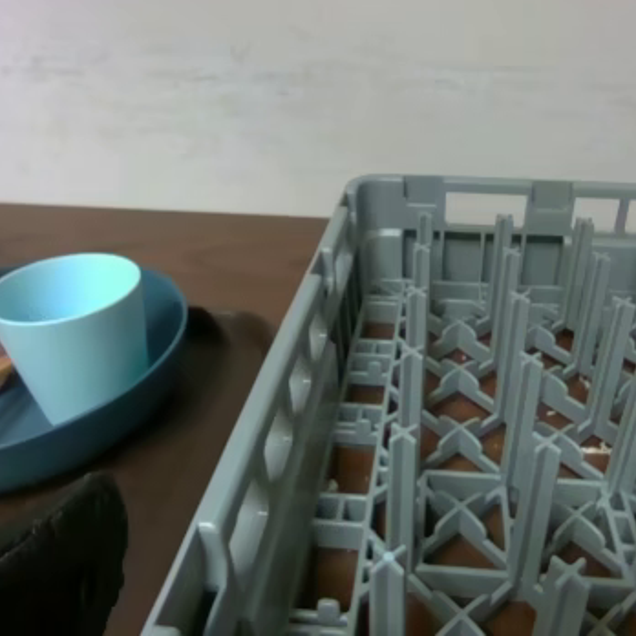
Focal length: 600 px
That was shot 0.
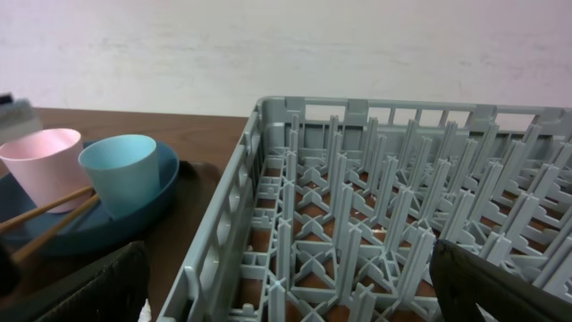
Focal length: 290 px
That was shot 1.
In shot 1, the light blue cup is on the left.
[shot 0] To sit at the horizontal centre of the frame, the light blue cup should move right.
